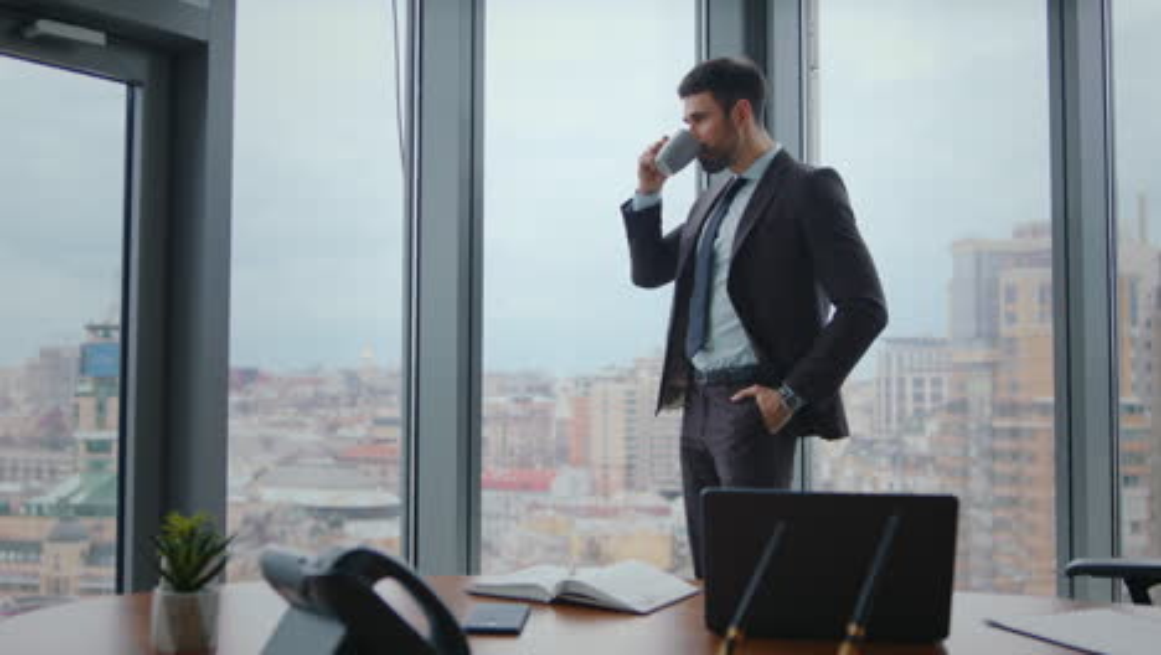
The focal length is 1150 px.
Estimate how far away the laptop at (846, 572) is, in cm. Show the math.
Edges: (703, 572), (955, 572)
Real size ≈ 31.3 cm
Size in pixels = 955 − 703 = 252 px
Depth = focal length × real size / size in pixels = 1150 × 31.3 / 252 = 142.8 cm
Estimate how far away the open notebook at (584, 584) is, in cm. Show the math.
Edges: (482, 575), (686, 598)
Real size ≈ 30.6 cm
Size in pixels = √((686 − 482)² + (598 − 575)²) = 205 px
Depth = focal length × real size / size in pixels = 1150 × 30.6 / 205 = 171.7 cm
